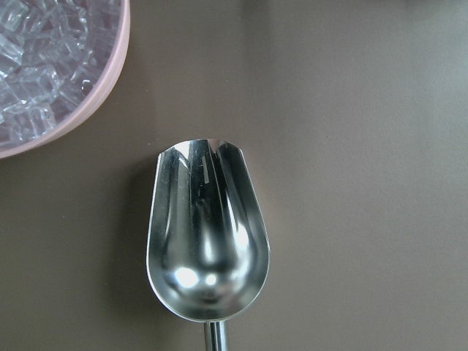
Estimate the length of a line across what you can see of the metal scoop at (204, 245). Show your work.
True span ~ 9.8 cm
Edge pixels: (147, 245), (268, 245)
Apparent span = 268 - 147 = 121 px
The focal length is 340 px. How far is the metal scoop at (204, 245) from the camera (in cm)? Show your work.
Depth = focal length * true span / apparent span = 340 * 9.8 / 121 = 27.5 cm
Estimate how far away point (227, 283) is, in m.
0.284
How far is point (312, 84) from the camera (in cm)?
31.0
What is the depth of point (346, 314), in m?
0.320
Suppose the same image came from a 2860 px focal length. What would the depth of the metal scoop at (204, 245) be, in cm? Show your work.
Depth = focal length * true span / apparent span = 2860 * 9.8 / 121 = 231.6 cm
